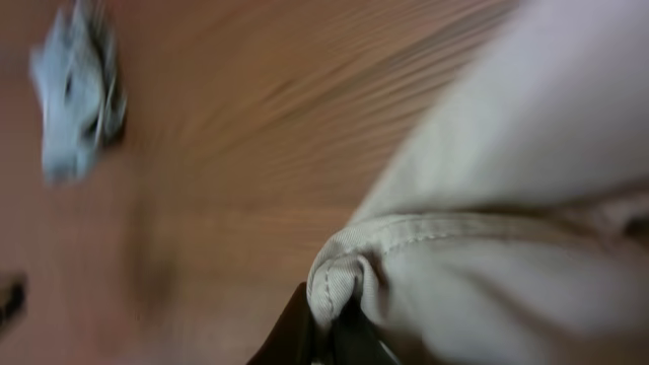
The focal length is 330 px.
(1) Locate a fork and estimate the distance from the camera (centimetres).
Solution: I can't answer that: there isn't a fork in the photo.
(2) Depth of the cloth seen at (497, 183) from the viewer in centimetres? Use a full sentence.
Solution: Looking through the camera, the cloth seen at (497, 183) is about 21.3cm away.
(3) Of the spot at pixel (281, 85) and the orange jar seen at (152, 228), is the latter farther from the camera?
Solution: I can't spot any orange jar.
